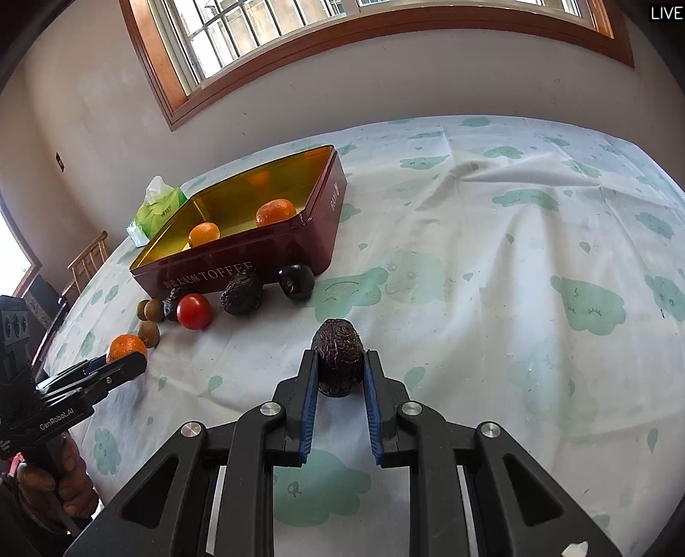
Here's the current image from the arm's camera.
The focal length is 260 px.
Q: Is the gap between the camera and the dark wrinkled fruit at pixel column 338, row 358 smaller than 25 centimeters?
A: Yep.
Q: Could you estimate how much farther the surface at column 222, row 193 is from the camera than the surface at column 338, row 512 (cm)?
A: 25.8 centimeters.
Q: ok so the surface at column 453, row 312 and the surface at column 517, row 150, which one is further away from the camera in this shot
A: The surface at column 517, row 150.
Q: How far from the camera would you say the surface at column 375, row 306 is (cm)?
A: 16.3 centimeters.
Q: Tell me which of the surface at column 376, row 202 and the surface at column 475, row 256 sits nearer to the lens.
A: The surface at column 475, row 256.
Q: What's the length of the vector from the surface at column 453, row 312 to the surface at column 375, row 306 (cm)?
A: 4.8 centimeters.
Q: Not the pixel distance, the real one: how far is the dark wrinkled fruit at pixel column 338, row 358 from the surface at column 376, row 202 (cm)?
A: 18.8 centimeters.
